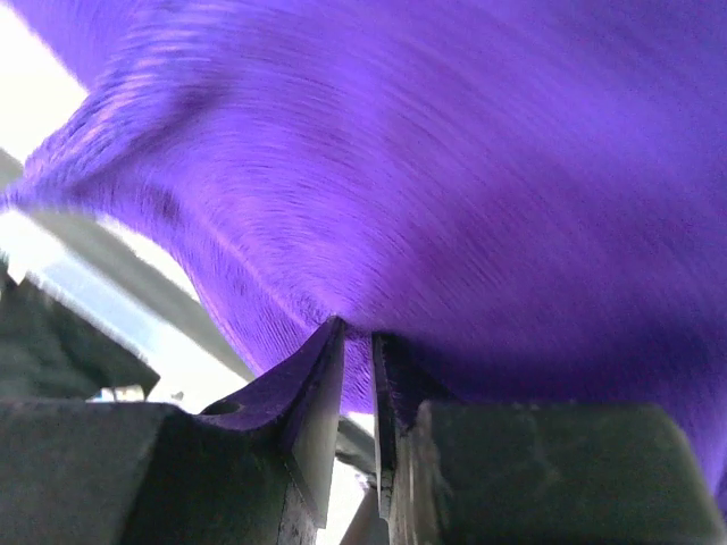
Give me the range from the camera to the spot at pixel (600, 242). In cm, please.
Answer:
8.3 centimetres.
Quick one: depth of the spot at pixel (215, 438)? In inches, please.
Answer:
1.7 inches.
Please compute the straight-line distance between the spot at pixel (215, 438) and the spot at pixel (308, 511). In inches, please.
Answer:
1.9 inches.
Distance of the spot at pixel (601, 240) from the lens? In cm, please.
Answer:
8.2 centimetres.
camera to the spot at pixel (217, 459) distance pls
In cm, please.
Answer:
4.4 centimetres.
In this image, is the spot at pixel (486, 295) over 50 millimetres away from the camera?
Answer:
Yes.
